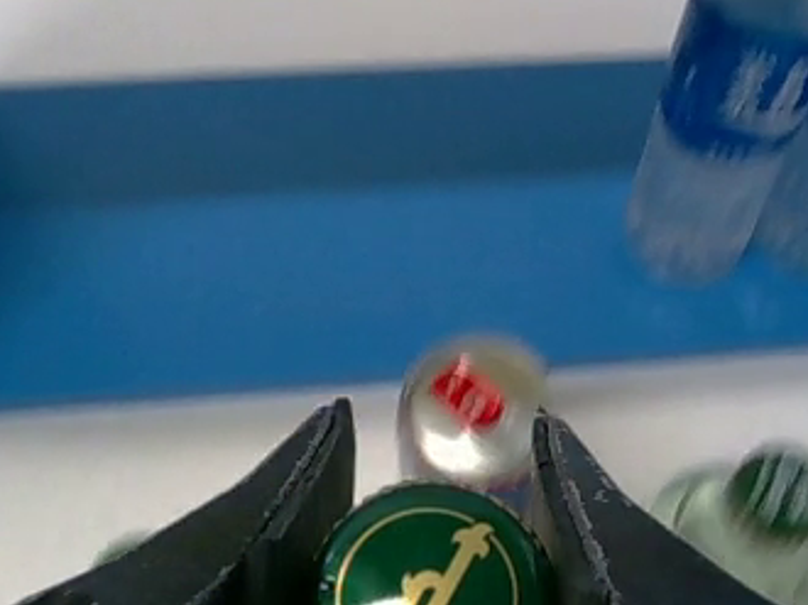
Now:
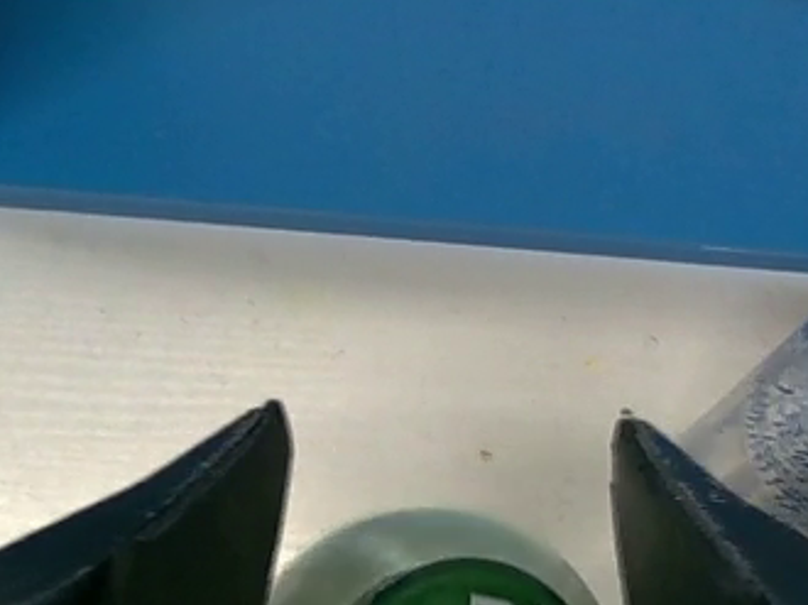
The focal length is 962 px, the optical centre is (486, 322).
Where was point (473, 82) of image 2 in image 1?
[269, 288]
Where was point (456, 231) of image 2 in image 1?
[263, 389]
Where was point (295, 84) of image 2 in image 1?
[148, 310]
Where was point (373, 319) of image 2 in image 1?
[213, 456]
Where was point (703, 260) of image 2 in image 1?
hidden
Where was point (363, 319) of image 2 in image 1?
[207, 457]
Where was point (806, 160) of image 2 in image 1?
[500, 302]
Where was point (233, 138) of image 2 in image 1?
[110, 352]
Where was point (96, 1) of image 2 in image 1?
[13, 276]
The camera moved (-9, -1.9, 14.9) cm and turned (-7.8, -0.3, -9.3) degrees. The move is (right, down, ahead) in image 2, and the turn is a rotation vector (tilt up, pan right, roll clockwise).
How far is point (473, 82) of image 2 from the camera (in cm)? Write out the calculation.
Match in image 1: (269, 288)
Lens distortion: small
With the camera's turn undone = (269, 288) rotated by (7.8, 0.3, 9.3) degrees = (290, 121)
Disparity in x = 290 - 473 = -183 px
Pixels from centre = 290 - 486 = -196 px
Depth = (focal length * move right - pixels from centre * move ahead) / disparity = (962 * (-9) - (-196) * 14.9) / (-183) = (-8658 - (-2920.4)) / (-183) = -5737.6 / (-183) = 31.4 cm
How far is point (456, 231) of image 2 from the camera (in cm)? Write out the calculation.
Match in image 1: (263, 389)
Lens distortion: small
With the camera's turn undone = (263, 389) rotated by (7.8, 0.3, 9.3) degrees = (270, 222)
Disparity in x = 270 - 456 = -186 px
Pixels from centre = 270 - 486 = -216 px
Depth = (focal length * move right - pixels from centre * move ahead) / disparity = (962 * (-9) - (-216) * 14.9) / (-186) = (-8658 - (-3218.4)) / (-186) = -5439.6 / (-186) = 29.2 cm
